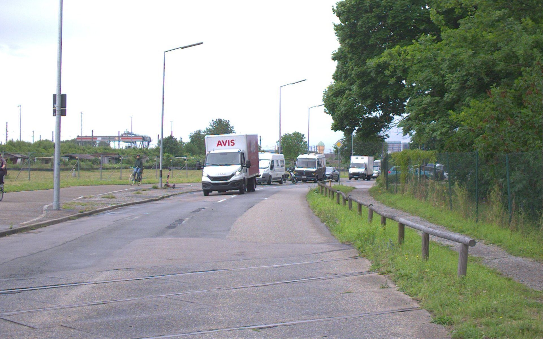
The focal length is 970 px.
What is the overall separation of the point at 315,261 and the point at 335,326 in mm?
6298

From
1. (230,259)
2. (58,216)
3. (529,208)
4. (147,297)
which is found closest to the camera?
(147,297)

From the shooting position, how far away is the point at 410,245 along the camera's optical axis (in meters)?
15.4

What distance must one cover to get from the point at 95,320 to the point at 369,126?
42177mm

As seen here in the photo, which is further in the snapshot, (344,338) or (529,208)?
(529,208)

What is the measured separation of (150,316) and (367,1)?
3424 centimetres

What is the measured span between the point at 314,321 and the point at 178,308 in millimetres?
1545

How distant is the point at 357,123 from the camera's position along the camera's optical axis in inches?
1977

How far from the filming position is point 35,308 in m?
10.1

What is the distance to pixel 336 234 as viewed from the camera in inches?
811

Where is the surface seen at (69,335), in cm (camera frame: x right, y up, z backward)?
(-176, -149, -855)

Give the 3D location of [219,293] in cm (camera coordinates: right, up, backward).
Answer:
(-59, -148, -1134)

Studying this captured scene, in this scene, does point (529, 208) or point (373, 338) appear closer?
point (373, 338)

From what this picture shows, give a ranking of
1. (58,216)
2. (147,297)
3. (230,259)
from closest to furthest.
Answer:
(147,297)
(230,259)
(58,216)

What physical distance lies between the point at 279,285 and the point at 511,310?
352 cm

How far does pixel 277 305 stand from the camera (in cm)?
1037

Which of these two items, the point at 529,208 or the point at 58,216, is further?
the point at 58,216

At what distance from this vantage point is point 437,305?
9.98 meters

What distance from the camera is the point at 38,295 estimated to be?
1106 centimetres

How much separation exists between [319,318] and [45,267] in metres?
5.53

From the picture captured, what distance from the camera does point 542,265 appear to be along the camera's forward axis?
48.8ft

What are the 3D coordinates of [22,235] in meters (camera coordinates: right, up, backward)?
(-5.03, -1.41, -19.75)

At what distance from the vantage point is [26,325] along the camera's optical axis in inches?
355
